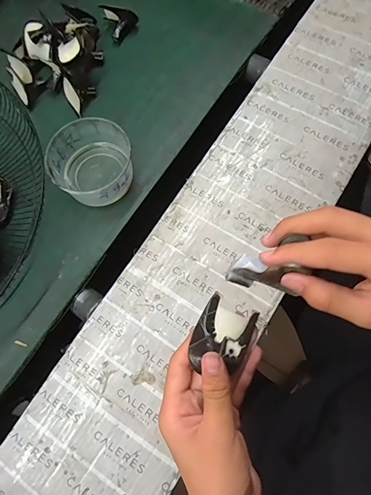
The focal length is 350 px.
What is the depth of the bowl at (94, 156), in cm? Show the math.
Edge pixels: (89, 117), (90, 207)
Actual span: about 12.9 cm
Span in pixels = sqrt((90 - 89)^2 + (207 - 117)^2) = 90 px
Depth = focal length * actual span / span in pixels = 350 * 12.9 / 90 = 50.2 cm
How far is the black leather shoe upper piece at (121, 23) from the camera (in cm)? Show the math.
Edge pixels: (101, 4), (119, 44)
Actual span: about 7.4 cm
Span in pixels = sqrt((119 - 101)^2 + (44 - 4)^2) = 44 px
Depth = focal length * actual span / span in pixels = 350 * 7.4 / 44 = 58.9 cm
